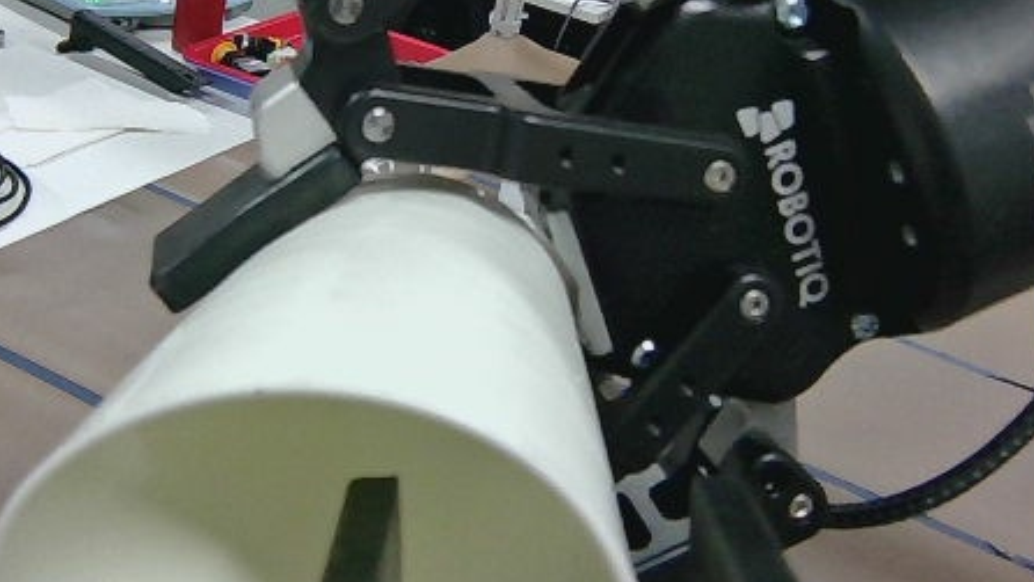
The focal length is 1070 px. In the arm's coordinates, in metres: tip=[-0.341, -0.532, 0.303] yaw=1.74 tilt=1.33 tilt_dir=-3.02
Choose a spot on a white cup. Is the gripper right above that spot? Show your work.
White cup: pixel (397, 337)
Going straight down, the gripper lands at: (562, 536)
Error right in the picture ≈ -0.030 m
Error up in the picture ≈ -0.016 m (measured parallel to the ground, though from here the point appears above the landing spot)
Picture right, in the arm's axes = (cos(yaw), sin(yaw)) = (cos(1.74), sin(1.74)) = (-0.168, 0.986)
Picture up, in the arm's axes = (-sin(yaw), cos(yaw)) = (-0.986, -0.168)
Move = error right × picture right + error up × picture up = -0.030 × (-0.168, 0.986) + (-0.016) × (-0.986, -0.168) = (0.021, -0.027) m
New position = tip + move = (-0.341, -0.532) + (0.021, -0.027) = (-0.320, -0.559) m
Distance to move = √(0.021² + (-0.027)²) = 0.034 m
Lined up (within 0.02 m)? 0.034 ≥ 0.02, so no
